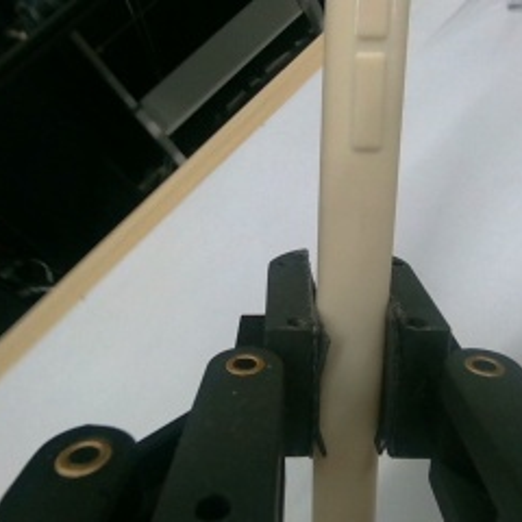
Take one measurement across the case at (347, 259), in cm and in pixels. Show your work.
Physical span ≈ 1.2 cm
Opposite edges: (319, 259), (390, 261)
Span in pixels = √((390 - 319)² + (261 - 259)²) = 71 px
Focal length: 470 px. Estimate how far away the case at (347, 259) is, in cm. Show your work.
Distance from the camera = focal length × physical span / span in pixels = 470 × 1.2 / 71 = 7.9 cm
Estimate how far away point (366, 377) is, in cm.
8.4
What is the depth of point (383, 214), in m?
0.079
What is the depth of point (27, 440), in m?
0.296
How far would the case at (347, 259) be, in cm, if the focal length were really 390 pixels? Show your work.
Distance from the camera = focal length × physical span / span in pixels = 390 × 1.2 / 71 = 6.6 cm
